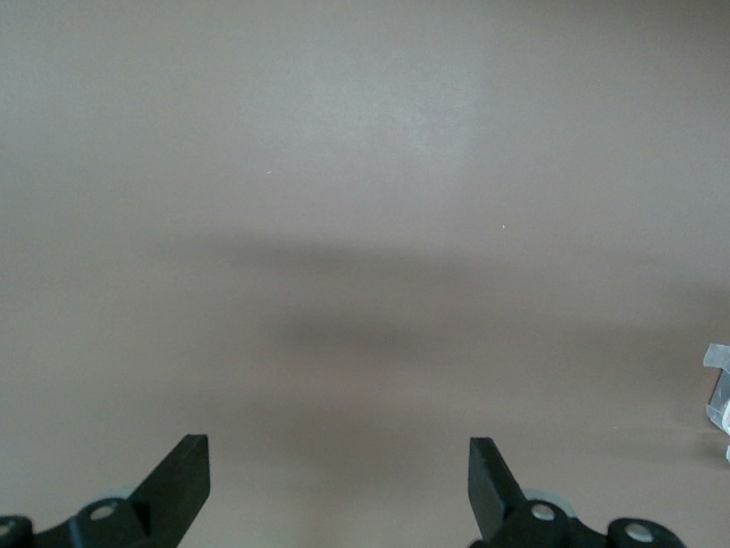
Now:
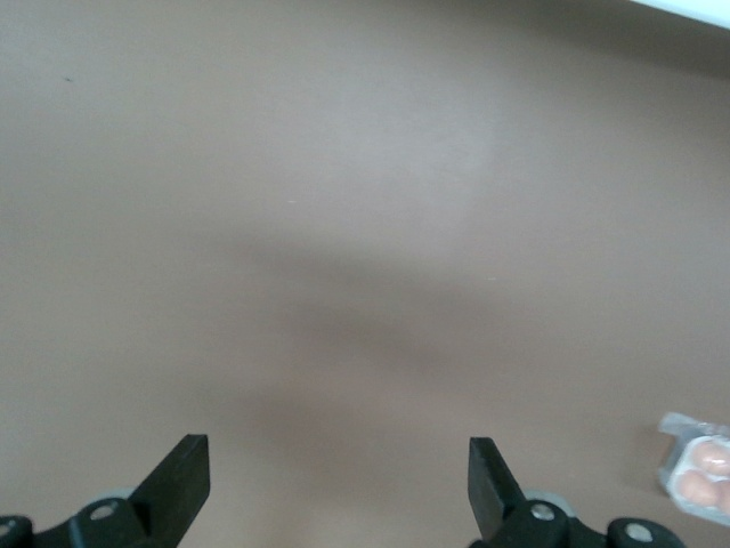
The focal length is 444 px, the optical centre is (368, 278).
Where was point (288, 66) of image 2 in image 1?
[244, 16]
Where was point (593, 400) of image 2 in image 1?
[631, 342]
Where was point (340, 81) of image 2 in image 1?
[306, 25]
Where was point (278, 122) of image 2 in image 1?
[244, 83]
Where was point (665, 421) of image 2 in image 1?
[709, 355]
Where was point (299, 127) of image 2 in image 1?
[268, 85]
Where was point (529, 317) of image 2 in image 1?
[552, 263]
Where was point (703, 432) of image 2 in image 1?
out of view
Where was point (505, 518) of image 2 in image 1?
on the gripper
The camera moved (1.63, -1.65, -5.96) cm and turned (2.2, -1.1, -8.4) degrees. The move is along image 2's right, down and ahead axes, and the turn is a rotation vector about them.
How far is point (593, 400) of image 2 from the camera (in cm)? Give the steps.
Match in image 1: (631, 342)
Lens distortion: small
Corrected for the turn = (631, 342) rotated by (-2.2, 1.1, 8.4) degrees = (631, 400)
Shift in x = 631 - 593 = 38 px
Pixels from centre = 631 - 368 = 263 px
Depth = (focal length · move right - pixels from centre · move ahead) / shift = (444 · 1.63 - 263 · (-5.96)) / 38 = (723.72 - (-1567.48)) / 38 = 2291.2 / 38 = 60.3 cm
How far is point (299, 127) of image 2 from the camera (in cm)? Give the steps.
Match in image 1: (268, 85)
Lens distortion: small
Corrected for the turn = (268, 85) rotated by (-2.2, 1.1, 8.4) degrees = (306, 94)
Shift in y = 94 - 127 = -33 px
Pixels from centre = 94 - 278 = -184 px
Depth = (focal length · move down - pixels from centre · move ahead) / shift = (444 · (-1.65) - (-184) · (-5.96)) / (-33) = (-732.6 - 1096.64) / (-33) = -1829.24 / (-33) = 55.4 cm
